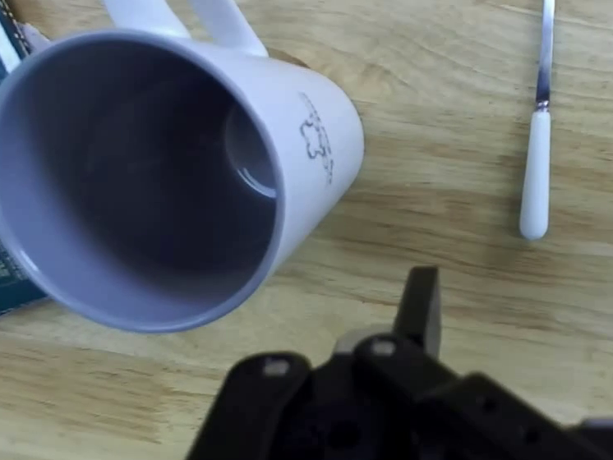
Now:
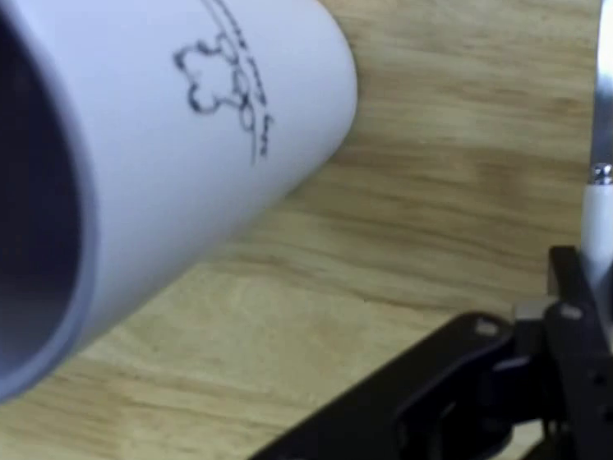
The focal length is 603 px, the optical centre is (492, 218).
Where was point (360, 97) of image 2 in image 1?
[365, 153]
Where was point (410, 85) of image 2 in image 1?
[400, 146]
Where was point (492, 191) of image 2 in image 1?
[456, 219]
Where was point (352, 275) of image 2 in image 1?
[354, 282]
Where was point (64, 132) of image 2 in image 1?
[273, 165]
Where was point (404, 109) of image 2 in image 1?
[395, 162]
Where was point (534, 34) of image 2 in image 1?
[484, 114]
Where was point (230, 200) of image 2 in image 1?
[311, 210]
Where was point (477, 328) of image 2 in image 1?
on the gripper
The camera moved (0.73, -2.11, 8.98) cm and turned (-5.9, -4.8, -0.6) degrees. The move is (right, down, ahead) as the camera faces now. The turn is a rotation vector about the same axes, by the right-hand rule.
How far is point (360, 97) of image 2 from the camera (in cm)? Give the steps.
Same point in image 1: (365, 153)
Lens distortion: small
Without the rotation = (365, 153) rotated by (5.9, 4.8, 0.6) degrees = (416, 90)
Disparity in x = 416 - 360 = 56 px
Pixels from centre = 416 - 492 = -76 px
Depth = (focal length * move right - pixels from centre * move ahead) / disparity = (603 * 0.73 - (-76) * 8.98) / 56 = (440.19 - (-682.48)) / 56 = 1122.67 / 56 = 20.0 cm
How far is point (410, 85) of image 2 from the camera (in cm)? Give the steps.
Same point in image 1: (400, 146)
Lens distortion: small
Without the rotation = (400, 146) rotated by (5.9, 4.8, 0.6) degrees = (451, 82)
Disparity in x = 451 - 410 = 41 px
Pixels from centre = 451 - 492 = -41 px
Depth = (focal length * move right - pixels from centre * move ahead) / disparity = (603 * 0.73 - (-41) * 8.98) / 41 = (440.19 - (-368.18)) / 41 = 808.37 / 41 = 19.7 cm
